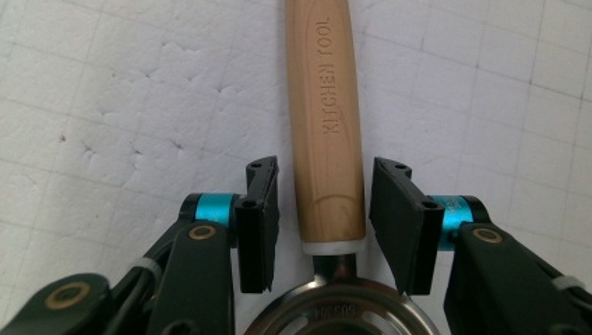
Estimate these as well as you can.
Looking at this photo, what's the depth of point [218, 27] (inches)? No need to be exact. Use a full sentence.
Judging by eye, point [218, 27] is 4 inches from the camera.

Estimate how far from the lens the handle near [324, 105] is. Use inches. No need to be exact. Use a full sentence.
From the viewpoint of this photo, the handle near [324, 105] is 4 inches away.

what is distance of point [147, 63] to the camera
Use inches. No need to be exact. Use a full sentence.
The depth of point [147, 63] is 4 inches.

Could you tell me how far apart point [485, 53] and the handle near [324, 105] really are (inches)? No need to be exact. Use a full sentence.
The direct distance between point [485, 53] and the handle near [324, 105] works out to 3 inches.

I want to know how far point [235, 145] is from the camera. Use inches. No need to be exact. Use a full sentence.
Along the camera's viewing axis, point [235, 145] is 4 inches out.

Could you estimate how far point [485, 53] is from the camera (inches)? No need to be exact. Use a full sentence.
Judging by eye, point [485, 53] is 5 inches from the camera.

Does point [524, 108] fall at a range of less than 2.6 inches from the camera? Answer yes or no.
no

